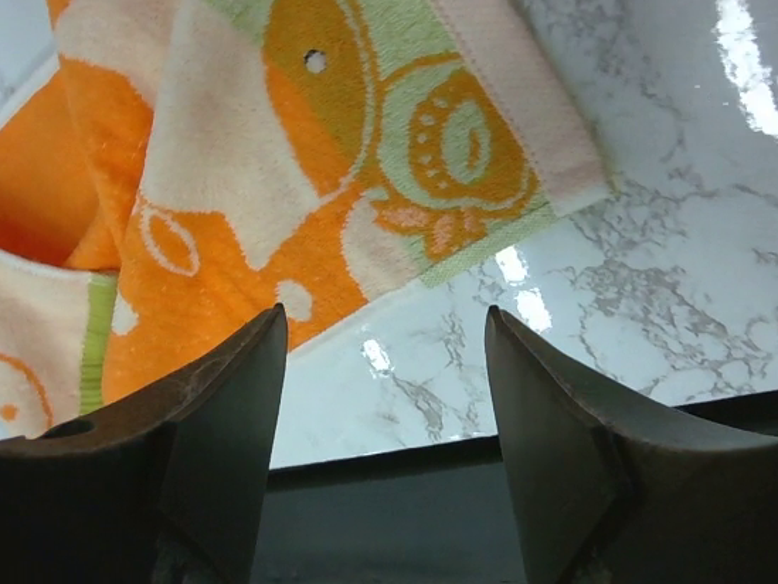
right shift needed to reach the towel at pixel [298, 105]? Return JSON. -> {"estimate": false}
gripper pushed 37 mm where it points... still short of the towel? Return JSON. -> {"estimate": true}
